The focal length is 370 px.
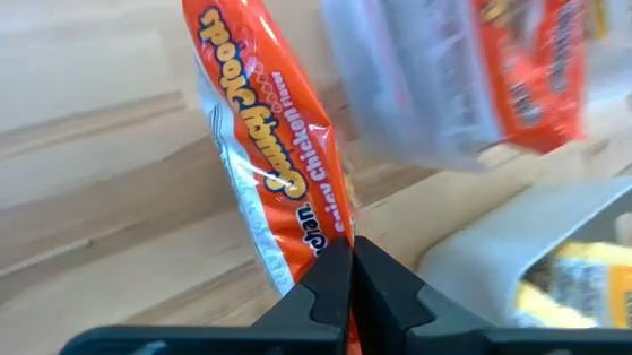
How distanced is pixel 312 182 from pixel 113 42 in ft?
0.463

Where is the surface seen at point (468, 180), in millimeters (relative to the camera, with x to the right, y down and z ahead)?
(124, 2, 294)

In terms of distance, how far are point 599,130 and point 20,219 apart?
494mm

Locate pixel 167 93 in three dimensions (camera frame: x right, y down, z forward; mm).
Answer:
(-76, -43, 190)

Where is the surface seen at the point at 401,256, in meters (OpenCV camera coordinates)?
(0.062, 0.057, 0.262)

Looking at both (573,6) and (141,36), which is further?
(141,36)

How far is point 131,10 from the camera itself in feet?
0.599

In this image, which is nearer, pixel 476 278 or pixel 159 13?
pixel 159 13

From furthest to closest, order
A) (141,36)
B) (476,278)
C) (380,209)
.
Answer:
(380,209) > (476,278) > (141,36)

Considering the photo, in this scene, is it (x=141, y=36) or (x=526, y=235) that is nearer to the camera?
(x=141, y=36)

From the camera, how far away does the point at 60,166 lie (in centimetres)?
16.9

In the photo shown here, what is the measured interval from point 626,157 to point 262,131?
1.598ft

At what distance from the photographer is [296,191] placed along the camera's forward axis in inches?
3.98

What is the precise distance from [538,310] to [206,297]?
176mm

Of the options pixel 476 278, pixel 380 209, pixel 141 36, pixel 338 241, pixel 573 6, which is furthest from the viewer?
pixel 380 209

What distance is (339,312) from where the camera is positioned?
0.203 ft

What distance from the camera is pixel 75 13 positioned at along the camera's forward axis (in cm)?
17.2

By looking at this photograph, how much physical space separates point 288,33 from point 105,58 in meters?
0.099

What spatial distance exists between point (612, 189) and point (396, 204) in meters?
0.149

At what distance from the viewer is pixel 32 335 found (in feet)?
0.536

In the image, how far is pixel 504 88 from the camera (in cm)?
14.3

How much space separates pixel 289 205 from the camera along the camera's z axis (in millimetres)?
102

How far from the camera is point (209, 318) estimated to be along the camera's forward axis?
0.200 meters
